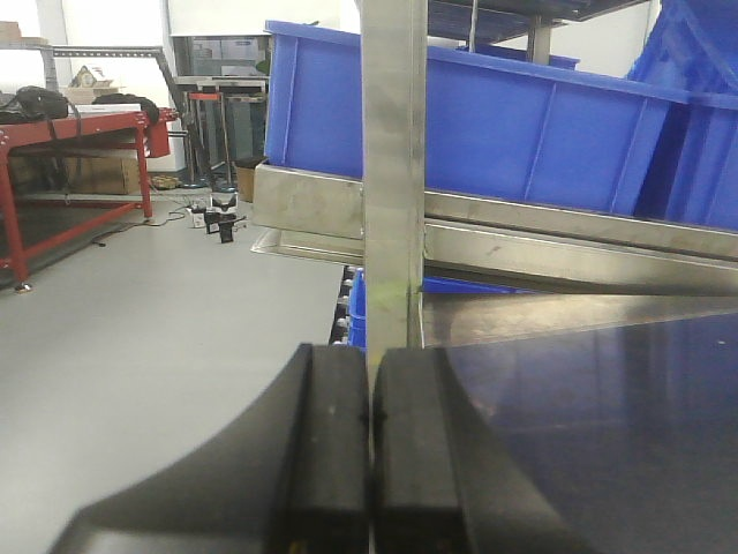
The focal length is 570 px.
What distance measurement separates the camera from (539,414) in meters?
0.393

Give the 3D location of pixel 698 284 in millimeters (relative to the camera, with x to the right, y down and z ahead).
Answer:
(379, 36, 636)

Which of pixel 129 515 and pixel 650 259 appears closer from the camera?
pixel 129 515

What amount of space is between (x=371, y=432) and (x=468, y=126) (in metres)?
0.614

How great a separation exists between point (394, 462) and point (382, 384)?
0.062 feet

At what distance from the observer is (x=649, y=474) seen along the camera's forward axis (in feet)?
1.094

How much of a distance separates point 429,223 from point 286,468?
561 mm

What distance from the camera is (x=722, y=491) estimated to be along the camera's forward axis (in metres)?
0.316

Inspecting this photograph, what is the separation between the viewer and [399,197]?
594mm

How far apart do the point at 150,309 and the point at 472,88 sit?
240.9cm

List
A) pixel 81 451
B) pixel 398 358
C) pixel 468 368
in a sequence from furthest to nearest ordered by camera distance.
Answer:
1. pixel 81 451
2. pixel 468 368
3. pixel 398 358

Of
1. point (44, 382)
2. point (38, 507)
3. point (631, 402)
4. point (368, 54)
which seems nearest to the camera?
point (631, 402)

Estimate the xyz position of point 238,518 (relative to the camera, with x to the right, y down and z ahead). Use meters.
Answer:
(-0.013, 0.029, 0.062)

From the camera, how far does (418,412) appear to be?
9.0cm

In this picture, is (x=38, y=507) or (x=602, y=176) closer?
(x=602, y=176)

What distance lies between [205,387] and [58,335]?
2.975 feet

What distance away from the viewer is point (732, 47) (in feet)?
2.815

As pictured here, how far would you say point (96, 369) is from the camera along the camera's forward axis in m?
2.189

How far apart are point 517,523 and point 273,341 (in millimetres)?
2339

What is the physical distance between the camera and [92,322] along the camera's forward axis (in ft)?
8.586

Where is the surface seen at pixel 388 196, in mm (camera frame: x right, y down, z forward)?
(34, -58, 594)

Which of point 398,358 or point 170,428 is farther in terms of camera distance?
point 170,428

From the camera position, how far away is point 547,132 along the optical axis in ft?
2.172
